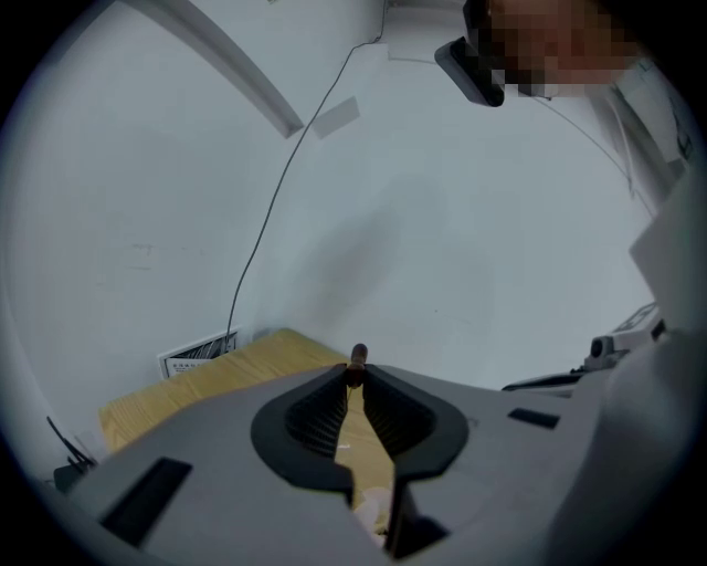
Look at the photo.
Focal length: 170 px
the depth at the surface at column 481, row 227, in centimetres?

It's about 44.4 cm away.

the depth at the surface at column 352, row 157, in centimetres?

It's about 53.3 cm away.

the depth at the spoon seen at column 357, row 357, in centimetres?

It's about 11.2 cm away.

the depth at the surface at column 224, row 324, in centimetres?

It's about 51.2 cm away.

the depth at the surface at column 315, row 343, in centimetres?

It's about 59.8 cm away.

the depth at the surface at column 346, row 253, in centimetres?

It's about 56.1 cm away.

